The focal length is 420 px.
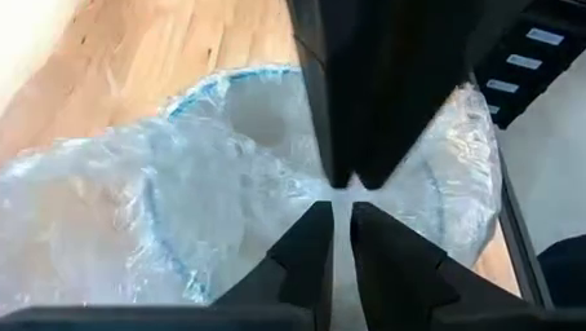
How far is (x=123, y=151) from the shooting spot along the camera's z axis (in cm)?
22.7

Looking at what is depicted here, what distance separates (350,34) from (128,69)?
23.3 cm

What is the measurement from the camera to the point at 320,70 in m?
0.087

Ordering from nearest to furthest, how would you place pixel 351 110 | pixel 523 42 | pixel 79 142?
1. pixel 351 110
2. pixel 79 142
3. pixel 523 42

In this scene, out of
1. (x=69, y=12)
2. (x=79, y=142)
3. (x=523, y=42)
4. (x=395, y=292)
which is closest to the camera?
(x=395, y=292)

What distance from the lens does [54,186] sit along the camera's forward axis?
0.695 ft

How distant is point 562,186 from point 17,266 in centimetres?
161.1

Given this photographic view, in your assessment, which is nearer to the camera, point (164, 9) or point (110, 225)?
point (110, 225)

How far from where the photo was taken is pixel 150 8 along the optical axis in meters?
0.314

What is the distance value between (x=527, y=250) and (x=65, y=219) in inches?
10.42

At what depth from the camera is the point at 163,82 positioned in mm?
276

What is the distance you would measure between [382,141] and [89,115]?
0.204 metres

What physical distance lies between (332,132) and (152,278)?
0.132 metres

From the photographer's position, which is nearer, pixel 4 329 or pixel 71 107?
pixel 4 329

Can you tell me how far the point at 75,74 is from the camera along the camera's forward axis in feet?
0.860

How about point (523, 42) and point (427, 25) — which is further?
point (523, 42)

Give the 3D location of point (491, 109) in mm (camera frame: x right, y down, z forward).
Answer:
(301, -85, 621)

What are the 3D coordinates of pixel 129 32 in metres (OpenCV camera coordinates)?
(-0.115, -0.094, 0.294)

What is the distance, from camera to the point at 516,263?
0.838 ft

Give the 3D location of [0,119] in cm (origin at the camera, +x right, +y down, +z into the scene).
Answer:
(-16.0, -2.5, 23.1)

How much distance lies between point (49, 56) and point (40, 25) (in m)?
0.031

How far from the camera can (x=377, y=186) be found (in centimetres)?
11.5

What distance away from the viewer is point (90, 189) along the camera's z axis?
8.41 inches
